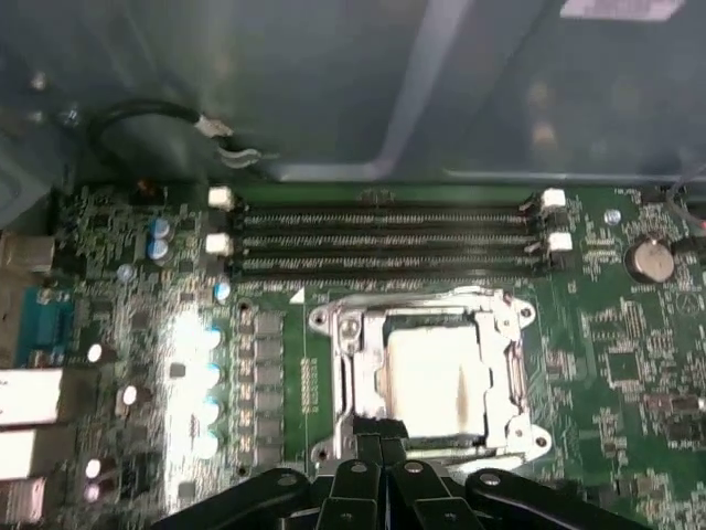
Is the distance from the camera to the socket at (425,370) greater than the distance to the spot at pixel (548,85)?
yes

More than 0.3 m between the camera and the spot at pixel (705,138)?
no

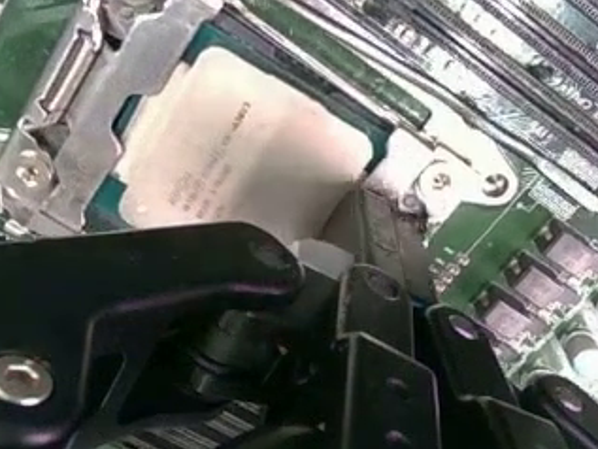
More than 0.2 m between the camera and the spot at pixel (276,14)?
no

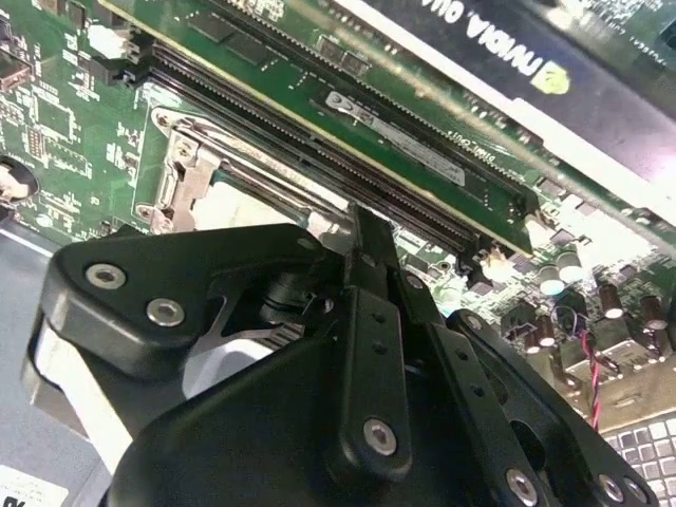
More than 0.09 m between the camera and the memory stick at (423,148)?
yes

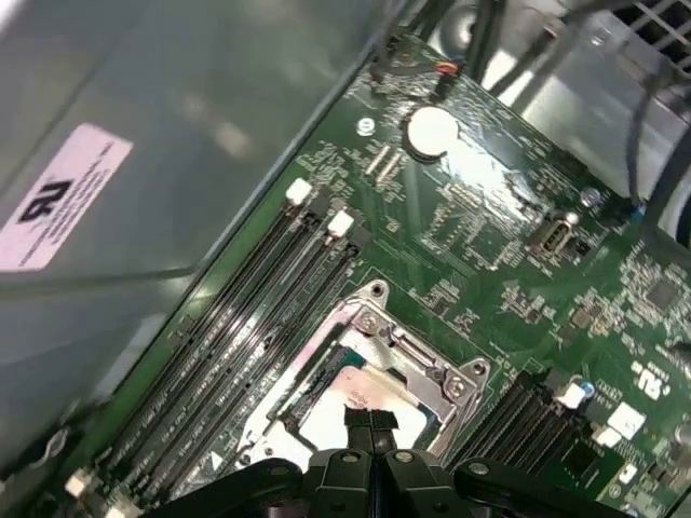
More than 0.07 m between the camera and the motherboard socket at (459,379)?
yes

